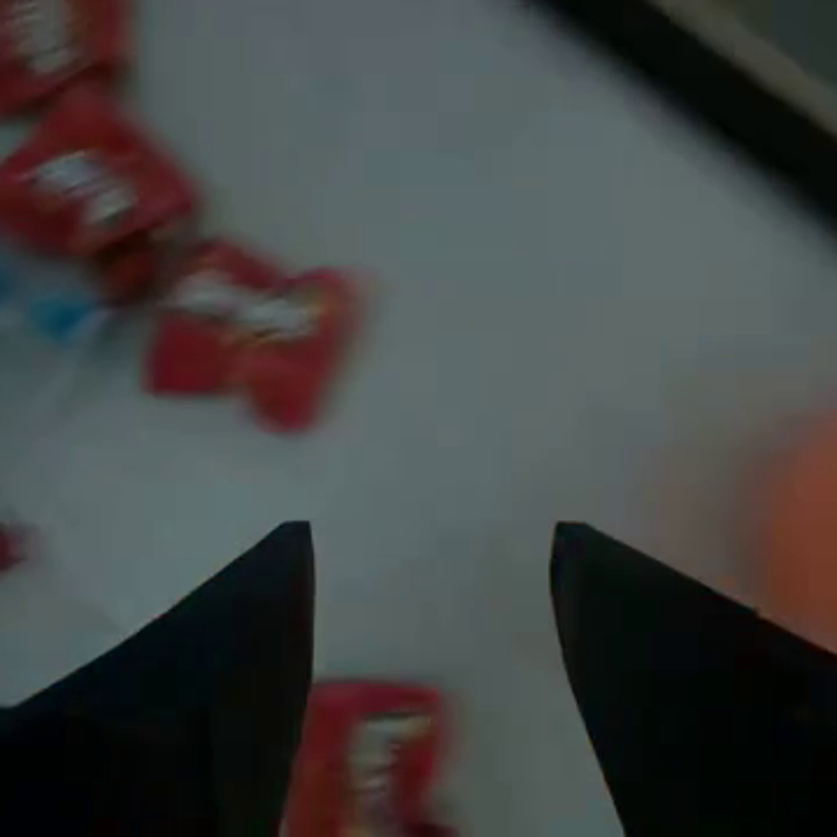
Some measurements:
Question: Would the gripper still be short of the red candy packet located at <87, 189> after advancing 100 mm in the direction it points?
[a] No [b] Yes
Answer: [b] Yes

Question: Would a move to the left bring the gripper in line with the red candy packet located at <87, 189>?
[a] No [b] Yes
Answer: [b] Yes

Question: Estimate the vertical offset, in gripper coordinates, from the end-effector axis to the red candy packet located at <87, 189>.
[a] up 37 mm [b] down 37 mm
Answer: [a] up 37 mm

